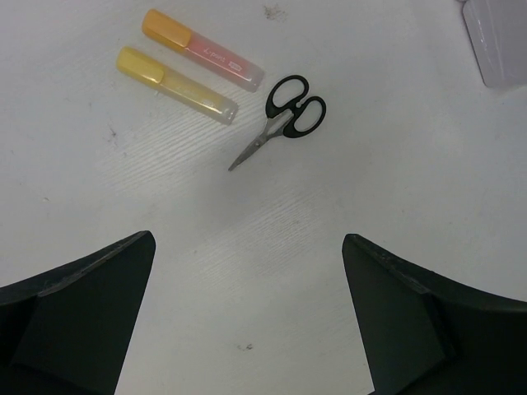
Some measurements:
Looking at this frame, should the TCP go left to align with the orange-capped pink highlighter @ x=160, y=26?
yes

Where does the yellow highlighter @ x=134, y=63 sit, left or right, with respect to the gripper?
left

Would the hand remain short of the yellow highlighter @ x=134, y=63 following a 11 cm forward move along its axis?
yes

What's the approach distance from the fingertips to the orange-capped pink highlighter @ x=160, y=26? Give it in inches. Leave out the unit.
8.7

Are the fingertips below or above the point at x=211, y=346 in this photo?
above

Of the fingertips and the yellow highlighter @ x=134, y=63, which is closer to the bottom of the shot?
the fingertips

